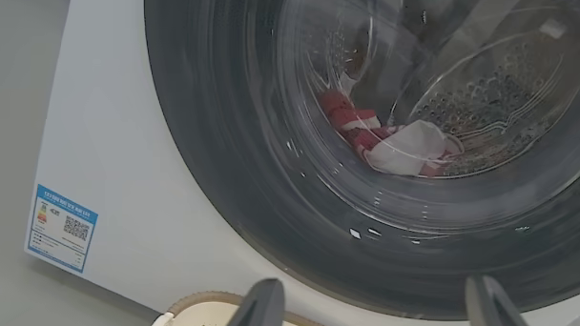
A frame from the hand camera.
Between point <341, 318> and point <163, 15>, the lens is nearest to point <163, 15>.
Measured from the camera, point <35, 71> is 89.3 cm away.
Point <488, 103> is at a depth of 44.6 cm.
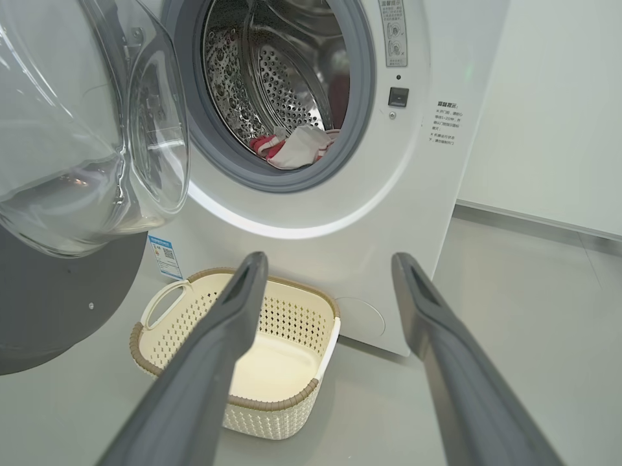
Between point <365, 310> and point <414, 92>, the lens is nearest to point <414, 92>.
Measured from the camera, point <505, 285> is 79.7 cm away.
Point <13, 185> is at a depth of 21.4 cm.
